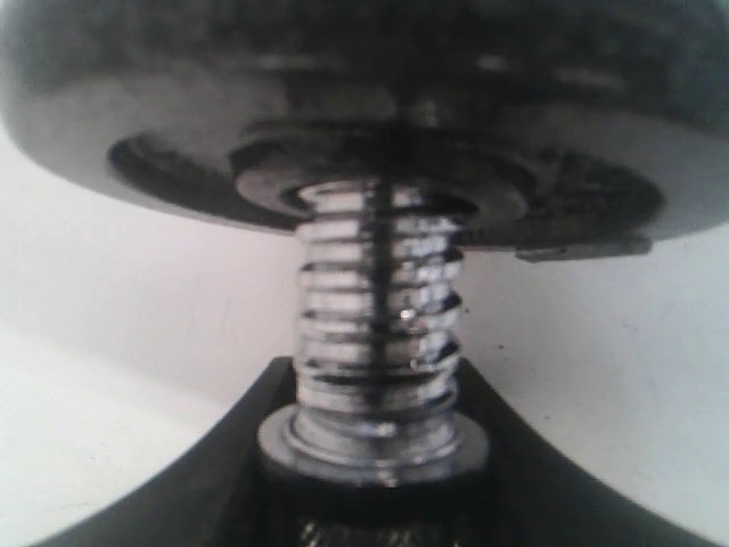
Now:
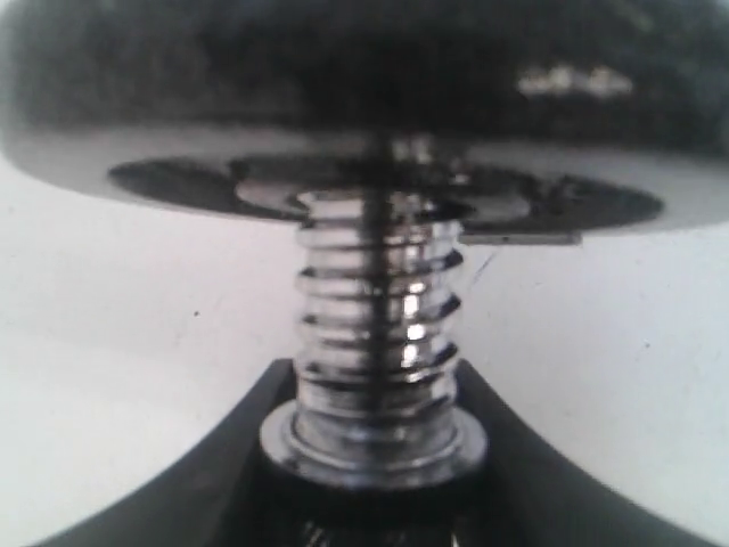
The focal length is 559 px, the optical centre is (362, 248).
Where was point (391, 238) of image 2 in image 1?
moved
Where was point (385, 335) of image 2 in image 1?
moved
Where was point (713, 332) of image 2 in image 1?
out of view
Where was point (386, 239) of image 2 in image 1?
moved
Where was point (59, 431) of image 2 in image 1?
[107, 279]
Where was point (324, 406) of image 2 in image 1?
moved
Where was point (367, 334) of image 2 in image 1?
moved
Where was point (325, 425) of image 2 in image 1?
moved
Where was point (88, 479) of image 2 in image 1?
[134, 340]
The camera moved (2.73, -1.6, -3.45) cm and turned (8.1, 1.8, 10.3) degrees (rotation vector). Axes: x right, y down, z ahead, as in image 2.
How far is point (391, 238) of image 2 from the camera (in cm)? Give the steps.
In image 1: it moved, so can't triangulate
Depth by eye ≈ 7.2 cm
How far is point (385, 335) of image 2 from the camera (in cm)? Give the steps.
In image 1: it moved, so can't triangulate
Depth by eye ≈ 7.3 cm
